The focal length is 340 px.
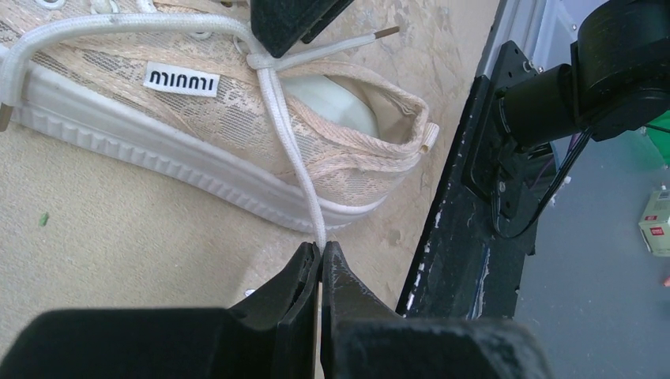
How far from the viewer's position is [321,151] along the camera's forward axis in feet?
0.467

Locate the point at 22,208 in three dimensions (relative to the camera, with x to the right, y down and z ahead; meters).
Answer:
(-0.129, 0.006, 0.136)

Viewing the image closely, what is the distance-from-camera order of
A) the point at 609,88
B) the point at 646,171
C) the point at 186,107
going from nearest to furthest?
the point at 186,107 < the point at 609,88 < the point at 646,171

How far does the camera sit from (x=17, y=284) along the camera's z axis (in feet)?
0.431

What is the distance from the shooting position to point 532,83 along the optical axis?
0.301 meters

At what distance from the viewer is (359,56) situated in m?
0.256

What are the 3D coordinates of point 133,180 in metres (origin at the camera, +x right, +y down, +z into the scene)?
(-0.098, -0.006, 0.159)

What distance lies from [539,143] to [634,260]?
0.295 meters

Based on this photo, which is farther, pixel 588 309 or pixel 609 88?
pixel 588 309

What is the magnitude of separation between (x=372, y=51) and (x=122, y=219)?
0.680 feet

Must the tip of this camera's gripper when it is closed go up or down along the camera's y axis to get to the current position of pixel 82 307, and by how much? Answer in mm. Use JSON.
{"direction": "down", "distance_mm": 25}

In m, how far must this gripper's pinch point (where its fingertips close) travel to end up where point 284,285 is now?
0.056

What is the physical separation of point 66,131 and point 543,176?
1.290 ft

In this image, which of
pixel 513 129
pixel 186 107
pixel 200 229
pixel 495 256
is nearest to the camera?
pixel 186 107

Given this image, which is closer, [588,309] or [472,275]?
[472,275]

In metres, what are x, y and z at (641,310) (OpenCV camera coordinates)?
(0.396, 0.155, 0.442)

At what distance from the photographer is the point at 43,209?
0.457ft

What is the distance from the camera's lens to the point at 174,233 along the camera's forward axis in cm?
16.5

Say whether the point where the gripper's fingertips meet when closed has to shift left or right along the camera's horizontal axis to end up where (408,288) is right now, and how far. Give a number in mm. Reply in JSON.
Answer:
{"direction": "right", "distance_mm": 56}

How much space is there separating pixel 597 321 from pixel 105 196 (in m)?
0.474

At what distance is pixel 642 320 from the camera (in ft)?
1.438

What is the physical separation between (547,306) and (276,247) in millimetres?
284

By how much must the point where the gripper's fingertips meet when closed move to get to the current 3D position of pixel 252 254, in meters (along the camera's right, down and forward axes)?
(-0.040, 0.009, 0.036)

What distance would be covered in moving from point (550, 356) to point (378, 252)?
8.55 inches

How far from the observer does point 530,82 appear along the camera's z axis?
30.4 centimetres

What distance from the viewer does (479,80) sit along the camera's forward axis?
34.2 centimetres

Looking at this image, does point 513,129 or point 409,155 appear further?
point 513,129
